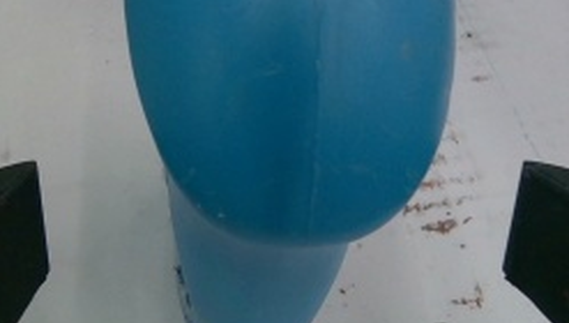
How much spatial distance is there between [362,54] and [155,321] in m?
0.17

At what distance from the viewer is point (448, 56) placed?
0.240 ft

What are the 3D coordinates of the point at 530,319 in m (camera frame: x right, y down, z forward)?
(0.102, 0.066, 0.222)

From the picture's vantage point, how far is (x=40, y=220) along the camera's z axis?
0.292ft

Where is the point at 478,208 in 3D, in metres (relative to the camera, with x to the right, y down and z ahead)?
(0.089, 0.022, 0.245)

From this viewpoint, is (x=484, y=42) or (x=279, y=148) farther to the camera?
(x=484, y=42)

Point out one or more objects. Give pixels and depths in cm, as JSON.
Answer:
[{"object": "bottle", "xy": [286, 61], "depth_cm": 6.3}]

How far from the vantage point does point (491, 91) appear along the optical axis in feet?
0.93

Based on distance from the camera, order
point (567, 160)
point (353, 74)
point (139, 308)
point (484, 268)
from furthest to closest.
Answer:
1. point (567, 160)
2. point (484, 268)
3. point (139, 308)
4. point (353, 74)

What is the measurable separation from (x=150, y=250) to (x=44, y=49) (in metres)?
0.13

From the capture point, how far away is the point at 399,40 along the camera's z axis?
0.217ft

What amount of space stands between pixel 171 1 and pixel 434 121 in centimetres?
4.0

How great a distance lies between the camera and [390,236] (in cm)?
23.2

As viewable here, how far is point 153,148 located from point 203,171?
177 millimetres

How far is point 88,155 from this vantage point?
232 millimetres

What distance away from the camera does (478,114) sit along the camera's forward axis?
0.27m

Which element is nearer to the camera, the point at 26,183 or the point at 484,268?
the point at 26,183

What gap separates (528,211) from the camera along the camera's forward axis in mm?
94
